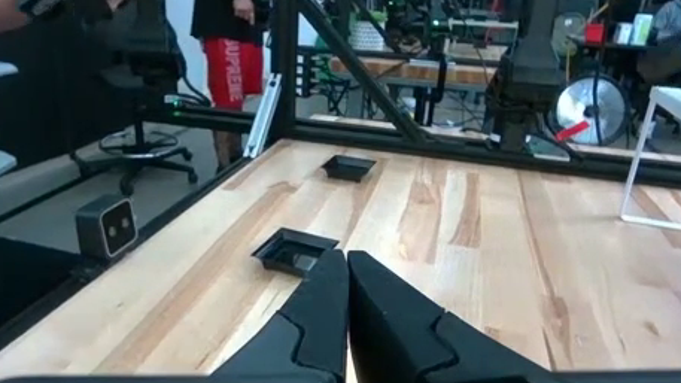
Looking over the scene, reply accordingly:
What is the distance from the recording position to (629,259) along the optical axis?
1.635 ft

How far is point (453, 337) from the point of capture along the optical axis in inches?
2.64

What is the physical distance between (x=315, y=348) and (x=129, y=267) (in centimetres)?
40.4

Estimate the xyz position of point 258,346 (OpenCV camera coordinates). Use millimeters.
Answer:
(-11, 20, 63)

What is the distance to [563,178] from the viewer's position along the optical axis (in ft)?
2.400

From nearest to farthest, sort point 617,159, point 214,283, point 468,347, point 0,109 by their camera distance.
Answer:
point 468,347 < point 214,283 < point 617,159 < point 0,109

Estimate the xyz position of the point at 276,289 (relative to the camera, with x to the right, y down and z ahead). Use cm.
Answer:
(-5.4, 8.3, 40.4)

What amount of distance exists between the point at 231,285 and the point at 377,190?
0.281 metres

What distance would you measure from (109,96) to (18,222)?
127.9 cm

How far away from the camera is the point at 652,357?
0.360 m

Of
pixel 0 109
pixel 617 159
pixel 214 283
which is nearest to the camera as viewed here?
pixel 214 283

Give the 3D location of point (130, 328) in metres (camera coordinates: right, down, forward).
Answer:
(-0.154, 0.100, 0.343)

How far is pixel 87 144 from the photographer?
11.123 feet

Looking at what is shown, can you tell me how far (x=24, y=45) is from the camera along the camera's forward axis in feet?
9.180

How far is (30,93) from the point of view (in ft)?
9.601

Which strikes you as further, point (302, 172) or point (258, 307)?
point (302, 172)

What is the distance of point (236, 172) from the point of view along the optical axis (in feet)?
2.209

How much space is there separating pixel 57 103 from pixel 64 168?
0.463 metres

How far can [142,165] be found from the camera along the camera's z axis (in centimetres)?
343.6

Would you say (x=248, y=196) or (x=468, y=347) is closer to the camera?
(x=468, y=347)

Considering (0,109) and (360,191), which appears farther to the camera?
(0,109)

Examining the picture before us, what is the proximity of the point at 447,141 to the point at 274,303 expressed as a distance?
0.497 metres

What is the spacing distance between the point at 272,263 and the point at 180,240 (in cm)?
10.7
